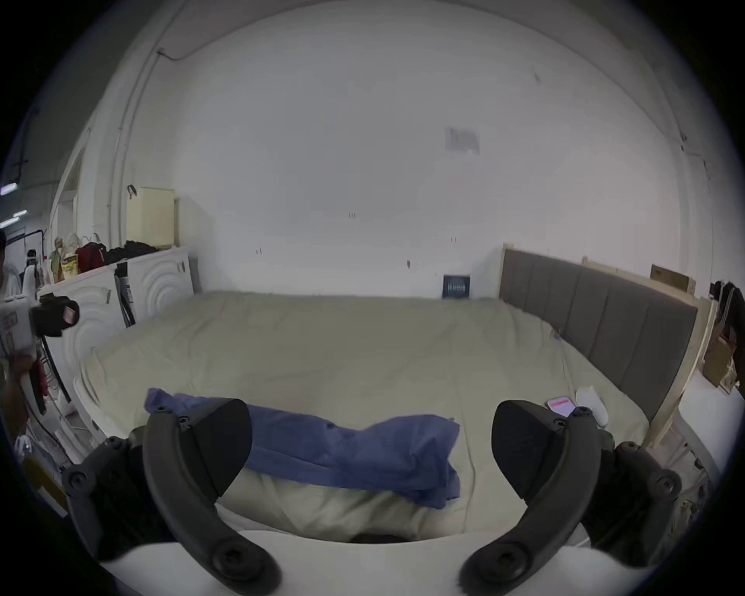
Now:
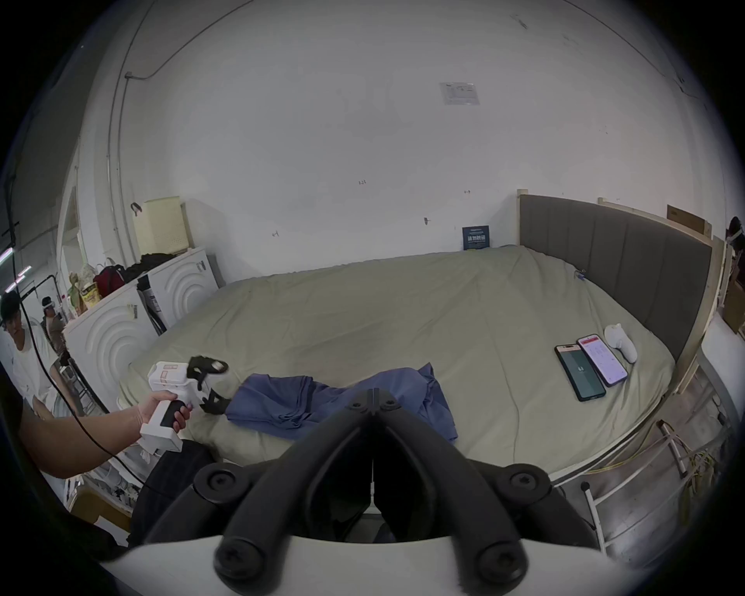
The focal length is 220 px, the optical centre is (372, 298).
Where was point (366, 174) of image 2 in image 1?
[358, 209]
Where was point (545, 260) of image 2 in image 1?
[522, 316]
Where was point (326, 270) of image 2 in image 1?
[302, 298]
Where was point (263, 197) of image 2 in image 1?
[254, 211]
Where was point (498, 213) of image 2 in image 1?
[481, 264]
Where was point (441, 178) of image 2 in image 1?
[430, 223]
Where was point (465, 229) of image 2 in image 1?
[446, 277]
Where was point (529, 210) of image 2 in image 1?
[512, 264]
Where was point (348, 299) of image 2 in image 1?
[317, 332]
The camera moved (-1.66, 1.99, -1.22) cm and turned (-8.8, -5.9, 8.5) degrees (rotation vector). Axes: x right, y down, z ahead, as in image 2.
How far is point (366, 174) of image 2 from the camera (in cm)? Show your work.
Same point in image 1: (358, 209)
Lens distortion: too large to triangulate
Depth ≈ 115.3 cm
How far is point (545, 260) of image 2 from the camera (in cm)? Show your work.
Same point in image 1: (522, 316)
Lens distortion: too large to triangulate
Depth ≈ 76.5 cm
